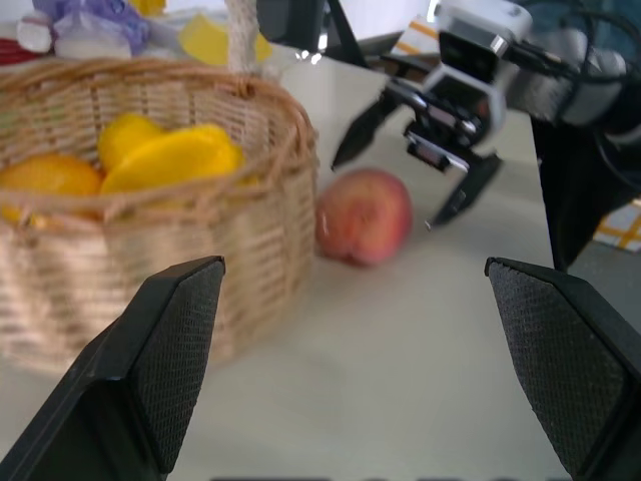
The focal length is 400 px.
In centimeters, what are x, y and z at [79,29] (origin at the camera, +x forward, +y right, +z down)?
(49.8, -30.9, -27.4)

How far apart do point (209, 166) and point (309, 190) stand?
5.9 centimetres

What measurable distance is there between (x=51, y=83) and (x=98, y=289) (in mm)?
178

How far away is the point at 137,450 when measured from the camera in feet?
0.205

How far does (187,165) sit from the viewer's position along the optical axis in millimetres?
223

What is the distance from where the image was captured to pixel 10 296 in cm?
15.5

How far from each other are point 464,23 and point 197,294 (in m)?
0.259

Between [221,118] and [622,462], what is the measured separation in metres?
0.292

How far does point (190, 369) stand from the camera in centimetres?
7.8

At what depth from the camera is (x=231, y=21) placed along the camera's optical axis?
0.823ft

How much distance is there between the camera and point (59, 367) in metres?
0.181

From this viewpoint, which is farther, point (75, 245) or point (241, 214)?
point (241, 214)

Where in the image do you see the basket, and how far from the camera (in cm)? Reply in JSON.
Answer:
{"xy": [151, 251], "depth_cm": 15.2}

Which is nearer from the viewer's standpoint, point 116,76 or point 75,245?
point 75,245

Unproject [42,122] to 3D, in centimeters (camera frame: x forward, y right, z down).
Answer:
(25.6, -18.3, -7.9)

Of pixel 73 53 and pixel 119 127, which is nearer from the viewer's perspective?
pixel 119 127

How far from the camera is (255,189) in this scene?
0.548 feet

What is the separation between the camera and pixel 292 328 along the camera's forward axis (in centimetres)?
23.7
